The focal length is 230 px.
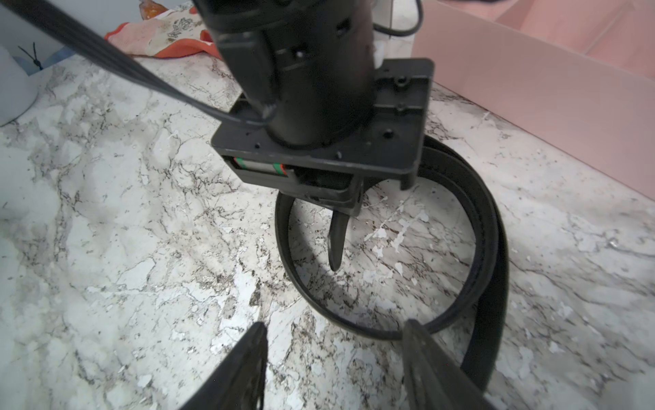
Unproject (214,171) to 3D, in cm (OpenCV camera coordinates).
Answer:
(-11.7, -3.1, 23.5)

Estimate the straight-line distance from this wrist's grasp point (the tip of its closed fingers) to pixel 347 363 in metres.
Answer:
0.077

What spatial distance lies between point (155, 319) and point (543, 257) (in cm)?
30.0

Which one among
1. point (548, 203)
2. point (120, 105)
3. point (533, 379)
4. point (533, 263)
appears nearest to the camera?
point (533, 379)

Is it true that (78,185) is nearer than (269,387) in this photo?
No

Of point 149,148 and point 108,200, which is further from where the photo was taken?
point 149,148

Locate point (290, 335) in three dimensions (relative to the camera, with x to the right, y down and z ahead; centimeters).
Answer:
(-2.8, 8.8, 16.4)

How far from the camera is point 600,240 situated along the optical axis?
17.7 cm

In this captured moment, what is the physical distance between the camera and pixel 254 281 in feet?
0.599

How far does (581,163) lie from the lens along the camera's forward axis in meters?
0.209

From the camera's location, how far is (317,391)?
0.486ft

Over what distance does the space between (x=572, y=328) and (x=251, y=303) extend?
8.80 inches

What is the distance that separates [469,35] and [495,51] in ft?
0.095

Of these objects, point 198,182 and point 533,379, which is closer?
point 533,379

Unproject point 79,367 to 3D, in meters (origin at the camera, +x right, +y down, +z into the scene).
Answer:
(-0.179, 0.110, 0.164)

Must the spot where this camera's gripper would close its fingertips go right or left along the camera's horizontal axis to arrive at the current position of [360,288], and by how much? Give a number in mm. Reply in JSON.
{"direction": "right", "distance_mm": 23}

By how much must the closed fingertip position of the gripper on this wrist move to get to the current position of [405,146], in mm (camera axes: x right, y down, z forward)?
(29, -71, -7)

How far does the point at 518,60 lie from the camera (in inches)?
8.01

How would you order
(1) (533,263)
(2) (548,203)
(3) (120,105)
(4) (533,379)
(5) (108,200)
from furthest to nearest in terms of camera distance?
(3) (120,105), (5) (108,200), (2) (548,203), (1) (533,263), (4) (533,379)

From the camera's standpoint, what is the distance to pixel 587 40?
242 millimetres

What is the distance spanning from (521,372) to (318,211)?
17.2 cm

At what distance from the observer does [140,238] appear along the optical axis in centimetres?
20.7

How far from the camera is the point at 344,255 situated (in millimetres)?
186

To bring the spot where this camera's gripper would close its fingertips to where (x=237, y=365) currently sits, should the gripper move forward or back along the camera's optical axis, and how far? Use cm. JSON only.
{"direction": "back", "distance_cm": 2.5}

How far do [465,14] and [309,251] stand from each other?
247 millimetres

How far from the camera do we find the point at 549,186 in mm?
201

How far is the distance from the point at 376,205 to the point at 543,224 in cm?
13.4
